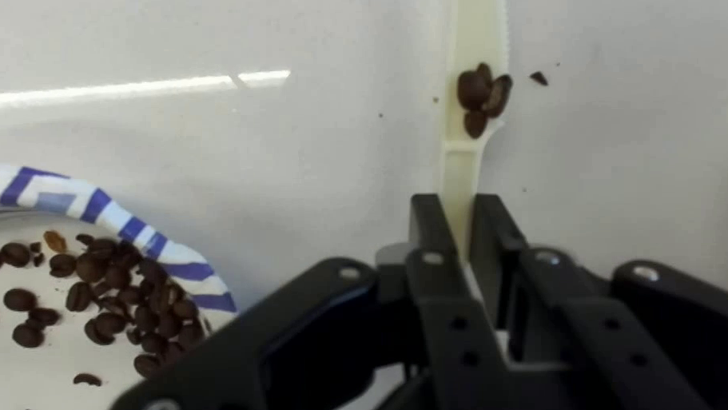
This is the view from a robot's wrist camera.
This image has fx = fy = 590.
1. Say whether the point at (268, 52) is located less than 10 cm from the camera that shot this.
no
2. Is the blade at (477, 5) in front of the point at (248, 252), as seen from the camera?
yes
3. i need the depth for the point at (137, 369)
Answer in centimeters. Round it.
21
